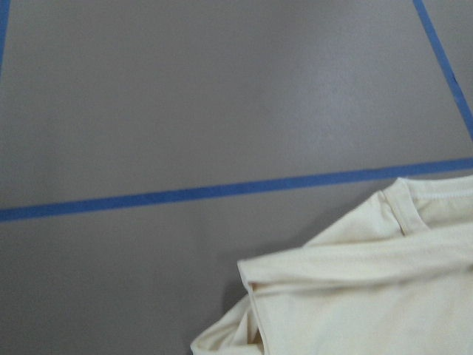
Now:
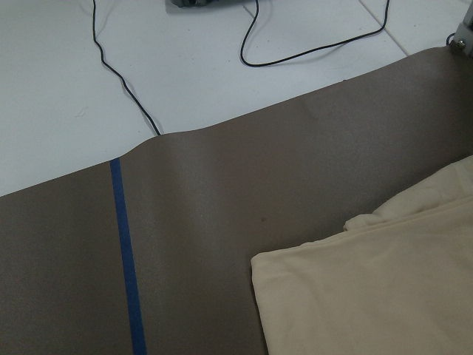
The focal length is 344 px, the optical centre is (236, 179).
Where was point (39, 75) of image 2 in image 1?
out of view
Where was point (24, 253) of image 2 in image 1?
out of view
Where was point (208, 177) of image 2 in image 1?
out of view
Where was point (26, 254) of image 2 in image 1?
out of view
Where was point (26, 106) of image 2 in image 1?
out of view
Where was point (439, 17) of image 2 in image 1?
out of view
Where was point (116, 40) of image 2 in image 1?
out of view
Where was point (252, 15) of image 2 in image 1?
out of view
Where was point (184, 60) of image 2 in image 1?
out of view
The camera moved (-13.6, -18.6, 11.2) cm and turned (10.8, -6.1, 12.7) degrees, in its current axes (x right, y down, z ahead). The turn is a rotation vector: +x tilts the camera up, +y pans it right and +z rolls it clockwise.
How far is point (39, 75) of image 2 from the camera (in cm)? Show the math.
Match in image 1: out of view, so can't triangulate
Estimated depth ≈ 60.5 cm
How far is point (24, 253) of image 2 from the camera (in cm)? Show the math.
Match in image 1: out of view, so can't triangulate
Estimated depth ≈ 31.2 cm
